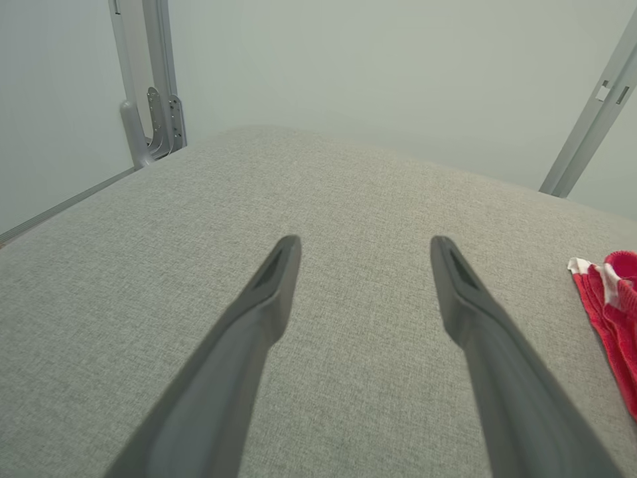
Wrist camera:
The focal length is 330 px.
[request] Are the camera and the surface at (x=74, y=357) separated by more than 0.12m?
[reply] Yes
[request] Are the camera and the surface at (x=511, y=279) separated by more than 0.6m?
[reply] No
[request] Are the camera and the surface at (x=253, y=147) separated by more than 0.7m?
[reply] No
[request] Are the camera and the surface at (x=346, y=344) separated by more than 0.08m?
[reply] Yes
